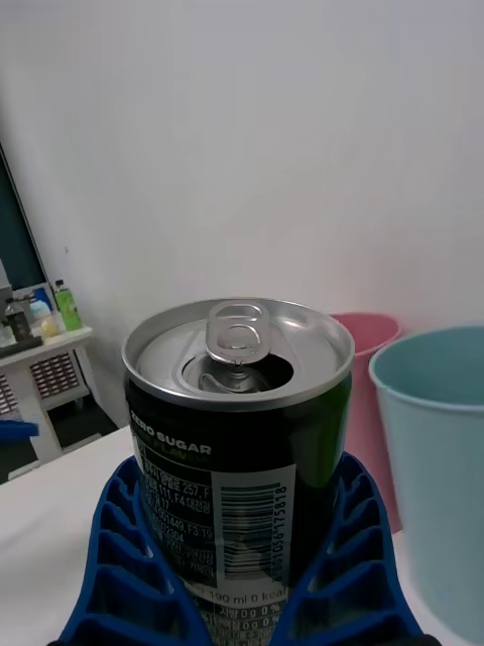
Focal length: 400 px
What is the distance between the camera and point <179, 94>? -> 0.732 m
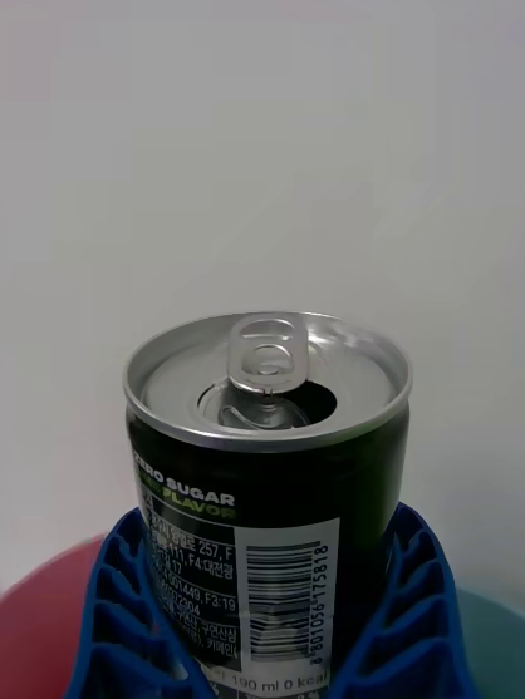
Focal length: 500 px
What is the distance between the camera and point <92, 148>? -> 0.278 m
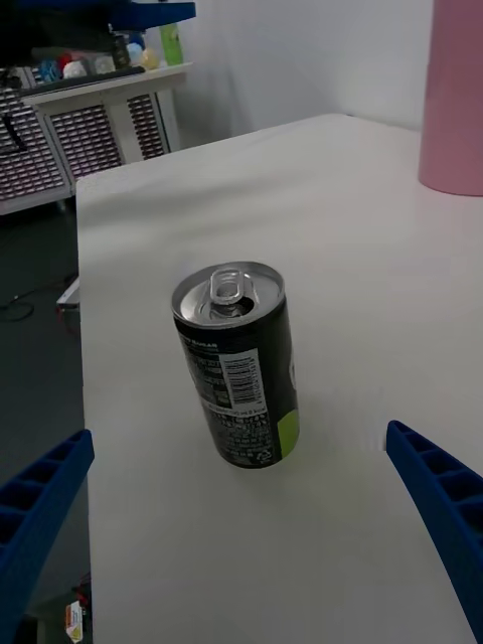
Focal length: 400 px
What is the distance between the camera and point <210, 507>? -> 0.206 m
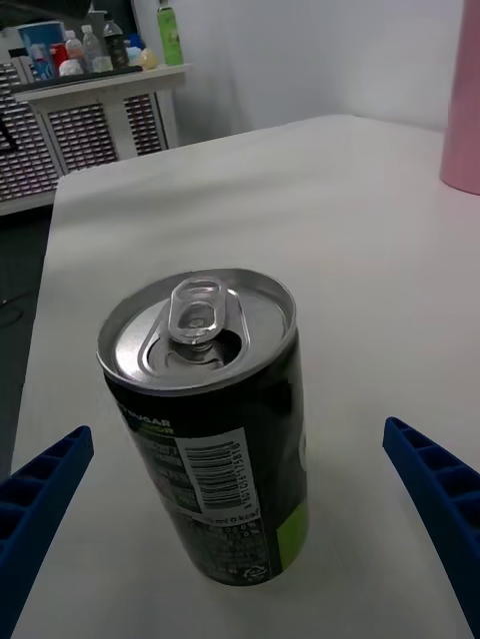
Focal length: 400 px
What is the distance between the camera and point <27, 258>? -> 2.522 m
